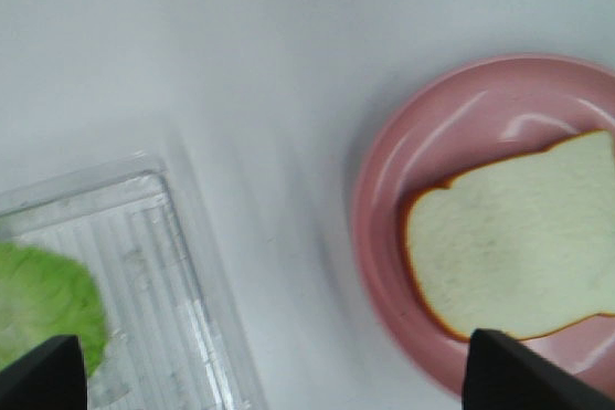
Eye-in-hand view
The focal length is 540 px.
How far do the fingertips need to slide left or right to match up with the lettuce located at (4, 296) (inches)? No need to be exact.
6 inches to the left

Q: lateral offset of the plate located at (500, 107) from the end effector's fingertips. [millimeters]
138 millimeters to the right

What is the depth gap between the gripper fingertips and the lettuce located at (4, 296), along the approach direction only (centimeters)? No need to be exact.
19 centimeters

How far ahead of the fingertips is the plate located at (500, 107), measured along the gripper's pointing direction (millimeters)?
227 millimeters

